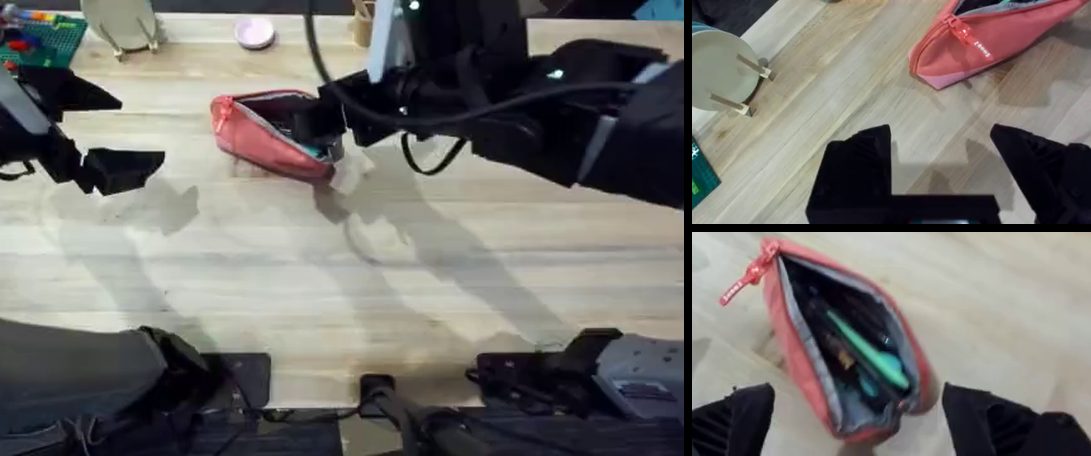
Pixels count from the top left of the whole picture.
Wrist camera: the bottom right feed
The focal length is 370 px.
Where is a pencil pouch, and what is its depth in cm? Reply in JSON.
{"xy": [843, 341], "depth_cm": 34.8}
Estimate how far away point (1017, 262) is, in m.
0.38
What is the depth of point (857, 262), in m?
0.42
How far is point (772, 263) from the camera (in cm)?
32.7
